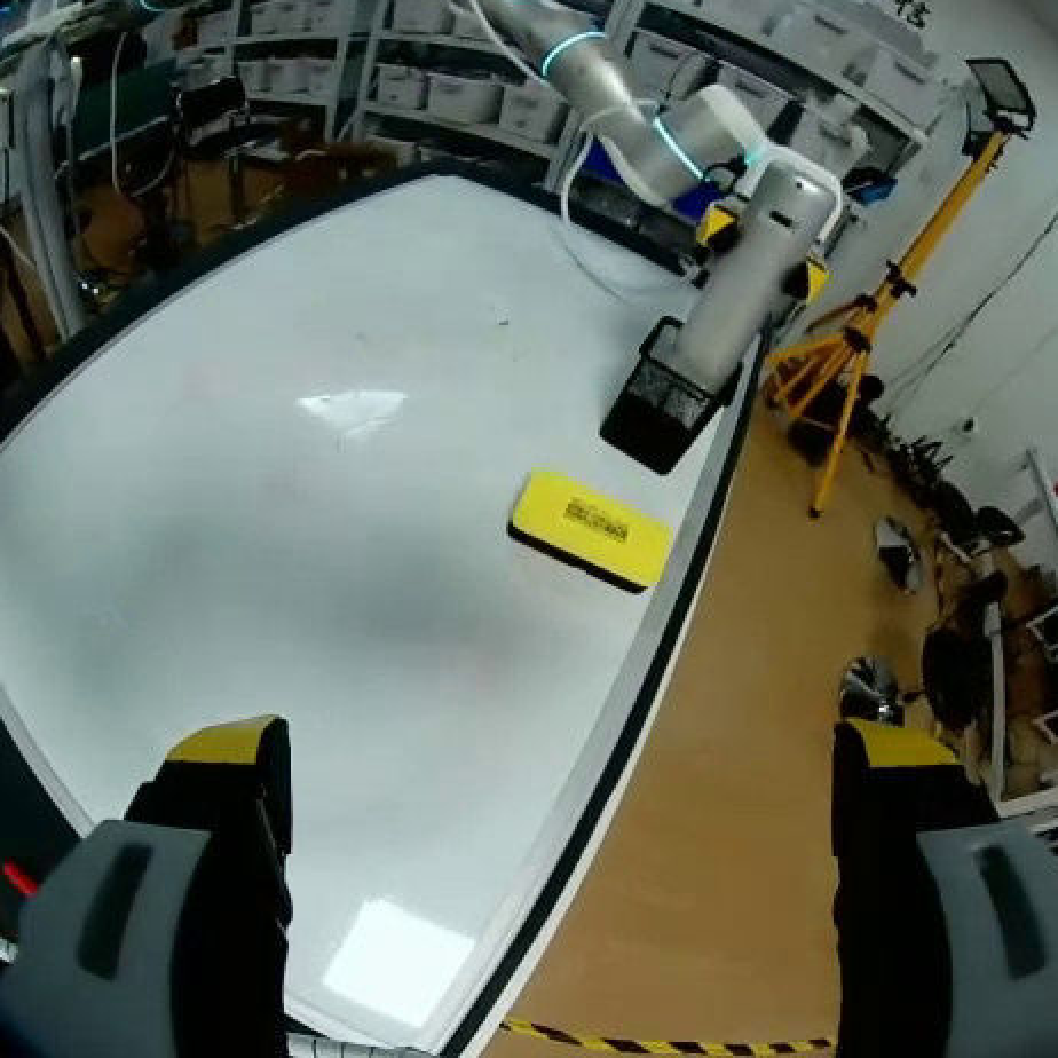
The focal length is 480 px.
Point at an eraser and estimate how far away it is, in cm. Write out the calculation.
Pixel: (594, 530)
Opposite edges: (519, 497), (664, 565)
Apparent span = √((664 - 519)² + (565 - 497)²) = 160 px
Actual span ≈ 11.1 cm
Depth = focal length · actual span / apparent span = 480 · 11.1 / 160 = 33.3 cm
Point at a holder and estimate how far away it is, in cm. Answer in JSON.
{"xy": [662, 406], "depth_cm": 36.9}
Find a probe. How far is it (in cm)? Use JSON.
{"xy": [754, 259], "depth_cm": 25.6}
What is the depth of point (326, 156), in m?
1.558
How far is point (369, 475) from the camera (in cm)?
32.8
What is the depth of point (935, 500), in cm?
148.4
